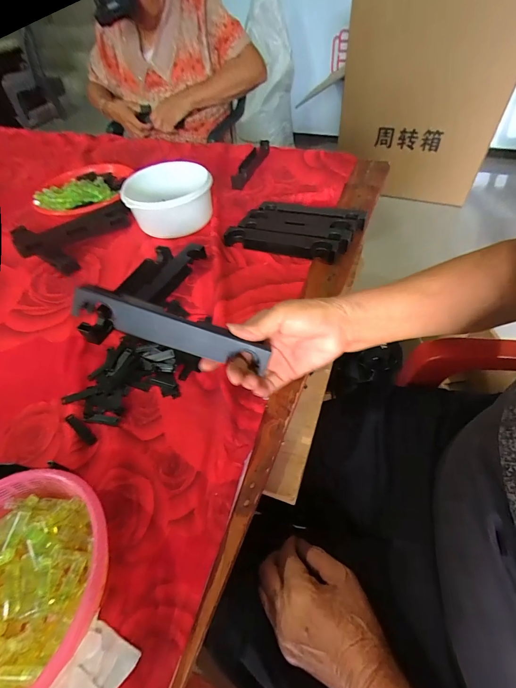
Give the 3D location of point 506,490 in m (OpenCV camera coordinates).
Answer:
(0.162, 0.096, 0.207)

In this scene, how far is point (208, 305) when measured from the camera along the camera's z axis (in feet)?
1.551

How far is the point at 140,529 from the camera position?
0.980 ft

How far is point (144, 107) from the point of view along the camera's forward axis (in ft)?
3.081

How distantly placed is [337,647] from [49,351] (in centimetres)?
47.2

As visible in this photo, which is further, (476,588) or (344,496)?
(344,496)

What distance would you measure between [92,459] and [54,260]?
0.377 meters

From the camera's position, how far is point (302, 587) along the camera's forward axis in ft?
0.946

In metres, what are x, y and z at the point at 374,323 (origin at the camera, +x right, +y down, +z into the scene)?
(0.121, -0.021, 0.330)

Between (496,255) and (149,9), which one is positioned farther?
(149,9)

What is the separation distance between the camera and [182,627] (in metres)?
0.253

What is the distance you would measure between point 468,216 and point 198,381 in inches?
57.37

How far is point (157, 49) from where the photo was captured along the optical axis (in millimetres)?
857

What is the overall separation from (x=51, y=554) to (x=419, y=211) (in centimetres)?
149.8

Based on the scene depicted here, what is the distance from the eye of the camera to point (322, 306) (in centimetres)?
31.6

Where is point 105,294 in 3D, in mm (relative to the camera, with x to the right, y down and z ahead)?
(-146, -47, 304)

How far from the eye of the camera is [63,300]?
511mm

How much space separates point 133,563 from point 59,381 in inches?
9.67

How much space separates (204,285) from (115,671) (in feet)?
1.386

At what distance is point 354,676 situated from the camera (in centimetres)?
25.4

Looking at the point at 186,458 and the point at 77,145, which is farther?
the point at 77,145

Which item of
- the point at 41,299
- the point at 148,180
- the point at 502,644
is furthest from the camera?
the point at 148,180

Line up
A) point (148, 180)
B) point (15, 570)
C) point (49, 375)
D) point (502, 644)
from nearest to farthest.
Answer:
point (502, 644), point (15, 570), point (49, 375), point (148, 180)
